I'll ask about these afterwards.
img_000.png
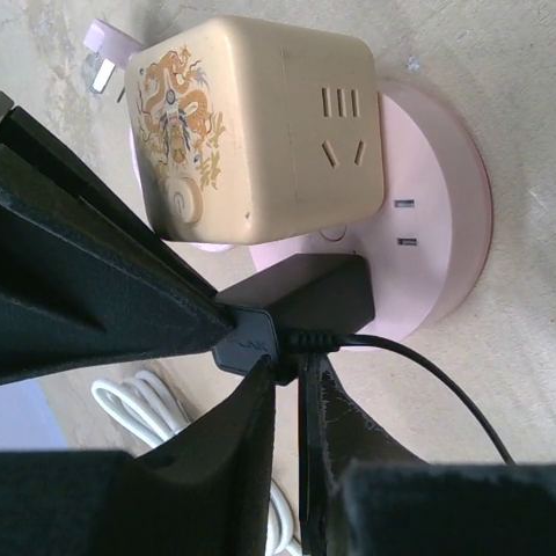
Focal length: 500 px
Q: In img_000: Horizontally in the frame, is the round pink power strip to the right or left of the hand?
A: Right.
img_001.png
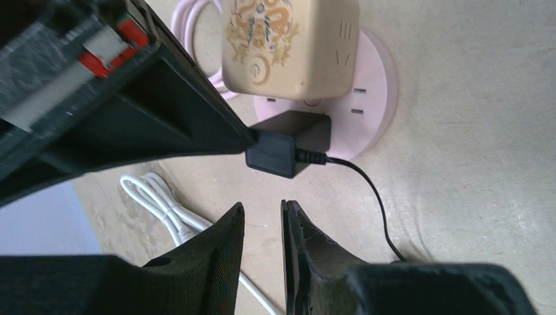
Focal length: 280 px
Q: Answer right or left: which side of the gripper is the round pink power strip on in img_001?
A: Right.
